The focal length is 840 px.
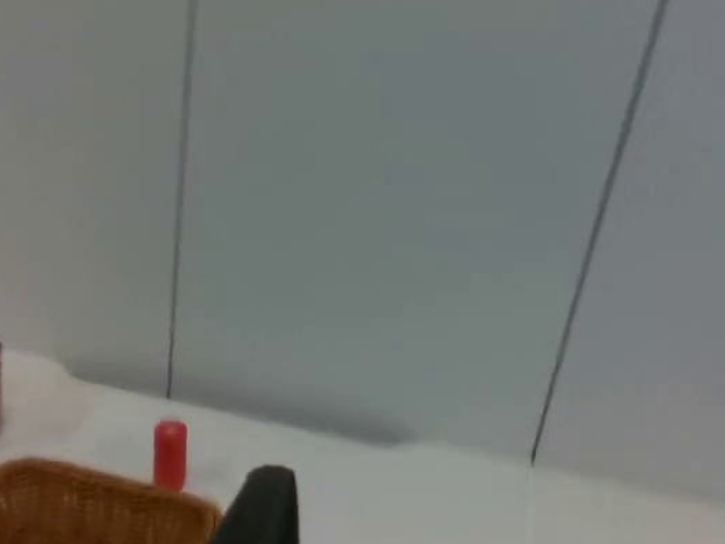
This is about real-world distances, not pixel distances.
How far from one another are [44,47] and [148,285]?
253mm

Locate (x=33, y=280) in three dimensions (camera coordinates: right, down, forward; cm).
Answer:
(-35.8, 1.0, 91.1)

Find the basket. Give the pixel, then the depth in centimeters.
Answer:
[47,536], 67.3 centimeters

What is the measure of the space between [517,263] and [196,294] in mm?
332

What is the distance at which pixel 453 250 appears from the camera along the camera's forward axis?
80.7 centimetres

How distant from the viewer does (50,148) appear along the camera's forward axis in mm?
842

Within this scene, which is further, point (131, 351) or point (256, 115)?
point (131, 351)

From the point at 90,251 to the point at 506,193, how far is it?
1.424 ft

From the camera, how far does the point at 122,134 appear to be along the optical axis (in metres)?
0.822

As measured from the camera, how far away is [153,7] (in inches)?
30.14

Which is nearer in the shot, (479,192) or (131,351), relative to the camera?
(479,192)

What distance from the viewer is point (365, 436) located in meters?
0.917

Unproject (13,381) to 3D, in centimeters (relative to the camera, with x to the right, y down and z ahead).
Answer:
(-37.7, 11.9, 90.0)

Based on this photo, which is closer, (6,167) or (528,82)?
(528,82)

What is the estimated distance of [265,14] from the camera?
29.53 inches

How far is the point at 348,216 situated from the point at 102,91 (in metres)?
0.263

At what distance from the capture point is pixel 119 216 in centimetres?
86.0

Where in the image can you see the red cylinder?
(169,453)

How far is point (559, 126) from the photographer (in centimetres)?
74.3
